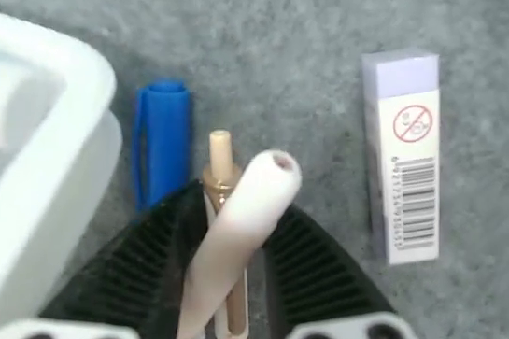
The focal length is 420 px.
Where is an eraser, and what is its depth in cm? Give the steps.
Position in the image: (403, 156)
Opposite edges: (400, 50), (403, 262)
Span in pixels = √((403 - 400)² + (262 - 50)²) = 212 px
Actual span ≈ 6.0 cm
Distance from the camera = focal length · actual span / span in pixels = 420 · 6.0 / 212 = 11.9 cm
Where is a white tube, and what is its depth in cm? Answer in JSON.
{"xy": [247, 220], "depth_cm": 10.0}
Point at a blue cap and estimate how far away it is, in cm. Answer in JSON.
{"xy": [162, 141], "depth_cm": 11.7}
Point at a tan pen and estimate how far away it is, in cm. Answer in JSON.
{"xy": [219, 160], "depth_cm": 11.7}
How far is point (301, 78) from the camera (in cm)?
11.2
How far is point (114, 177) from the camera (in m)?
0.126
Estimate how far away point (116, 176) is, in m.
0.126
